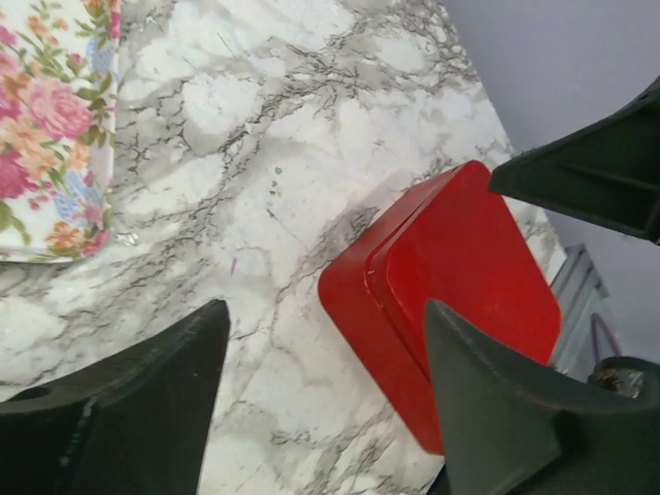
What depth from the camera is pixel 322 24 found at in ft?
1.331

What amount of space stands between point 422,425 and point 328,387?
0.083 meters

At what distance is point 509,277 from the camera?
1.226 feet

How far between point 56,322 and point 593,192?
0.914ft

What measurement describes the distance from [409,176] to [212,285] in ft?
0.759

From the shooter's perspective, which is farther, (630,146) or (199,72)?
(199,72)

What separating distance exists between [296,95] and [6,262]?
0.234 metres

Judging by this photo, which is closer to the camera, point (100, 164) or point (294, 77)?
point (100, 164)

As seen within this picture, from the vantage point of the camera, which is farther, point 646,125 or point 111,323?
point 111,323

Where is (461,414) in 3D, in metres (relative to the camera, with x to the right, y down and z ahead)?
(0.030, 0.038, 0.099)

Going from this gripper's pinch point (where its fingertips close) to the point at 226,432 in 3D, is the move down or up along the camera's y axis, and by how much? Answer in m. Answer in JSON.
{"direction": "down", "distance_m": 0.088}

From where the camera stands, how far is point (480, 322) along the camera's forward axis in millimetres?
332

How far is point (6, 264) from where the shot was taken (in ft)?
0.718

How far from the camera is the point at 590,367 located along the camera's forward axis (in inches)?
22.12

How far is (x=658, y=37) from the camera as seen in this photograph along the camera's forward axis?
0.478m

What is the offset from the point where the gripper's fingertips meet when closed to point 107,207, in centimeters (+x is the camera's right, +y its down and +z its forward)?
(-11.4, -4.1, 8.7)

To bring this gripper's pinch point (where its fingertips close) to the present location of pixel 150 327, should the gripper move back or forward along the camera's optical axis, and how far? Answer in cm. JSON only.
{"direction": "forward", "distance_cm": 10.2}

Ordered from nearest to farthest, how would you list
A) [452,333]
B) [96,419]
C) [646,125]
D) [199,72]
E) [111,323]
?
1. [96,419]
2. [452,333]
3. [646,125]
4. [111,323]
5. [199,72]

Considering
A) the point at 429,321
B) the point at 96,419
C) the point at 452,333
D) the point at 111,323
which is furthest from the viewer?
the point at 111,323

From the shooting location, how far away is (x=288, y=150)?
34.5 cm

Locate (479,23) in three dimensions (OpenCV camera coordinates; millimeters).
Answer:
(196, -295, 579)

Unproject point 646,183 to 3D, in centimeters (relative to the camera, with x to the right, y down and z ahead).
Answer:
(15.3, -3.1, 20.9)

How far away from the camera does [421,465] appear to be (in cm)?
34.9

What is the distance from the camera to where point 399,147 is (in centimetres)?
43.2

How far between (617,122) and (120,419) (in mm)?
238

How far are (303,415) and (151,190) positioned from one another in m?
0.173

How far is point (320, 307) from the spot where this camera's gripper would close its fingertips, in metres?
0.178
